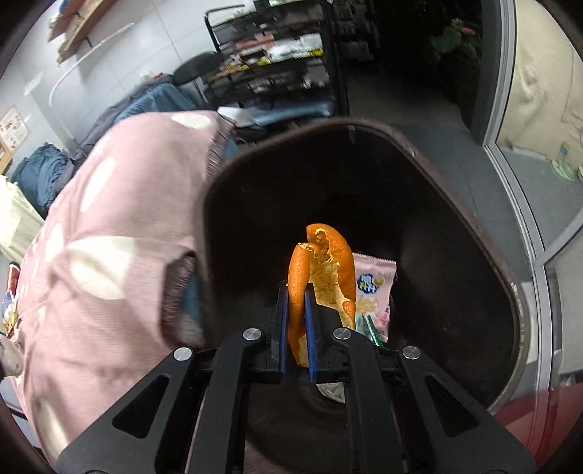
How much farther the point at (194, 147) is than the point at (202, 357) from the camera: 0.18 metres.
Between the point at (145, 75) and the point at (308, 264), the nearer to the camera turns out to be the point at (308, 264).
The distance from the camera to the point at (263, 334) is 0.08 metres.
From the viewpoint of this photo, the point at (357, 256) is 0.31 metres away.
The point at (154, 146) lies at roughly 0.21 metres from the camera.
